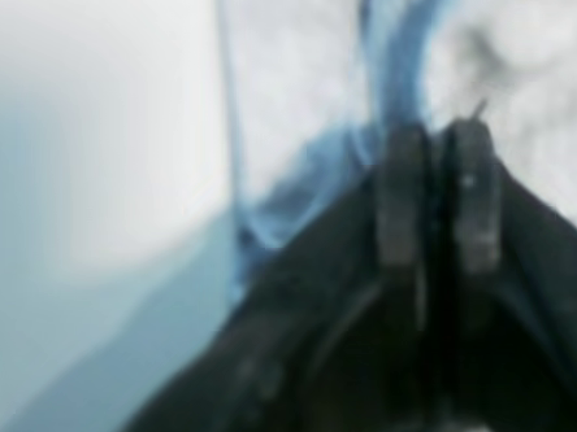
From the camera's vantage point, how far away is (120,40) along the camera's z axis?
0.14m

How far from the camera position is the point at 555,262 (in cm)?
8.3

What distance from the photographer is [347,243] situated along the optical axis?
3.64 inches

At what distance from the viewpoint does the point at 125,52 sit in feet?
0.45

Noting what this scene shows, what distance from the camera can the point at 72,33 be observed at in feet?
0.45

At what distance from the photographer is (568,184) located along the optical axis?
4.71 inches

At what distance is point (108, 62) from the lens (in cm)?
13.8

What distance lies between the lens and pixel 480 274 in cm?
8.4

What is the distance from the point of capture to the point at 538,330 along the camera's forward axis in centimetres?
7.5
